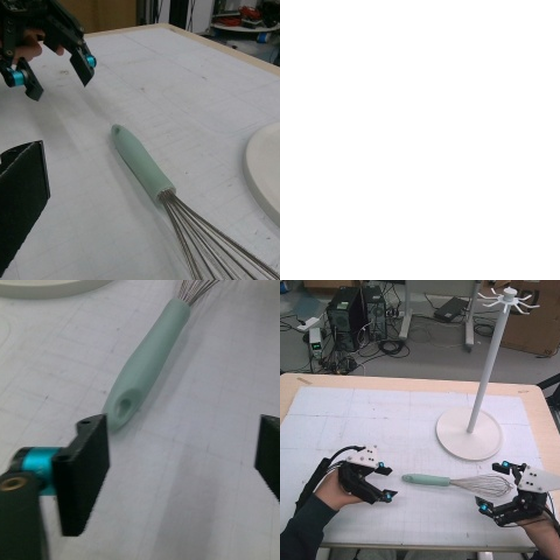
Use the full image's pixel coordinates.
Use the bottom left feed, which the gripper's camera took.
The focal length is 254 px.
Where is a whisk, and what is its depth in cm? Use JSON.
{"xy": [148, 353], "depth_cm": 18.0}
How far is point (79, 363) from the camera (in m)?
0.199
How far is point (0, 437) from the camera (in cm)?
16.1
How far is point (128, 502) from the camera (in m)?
0.150
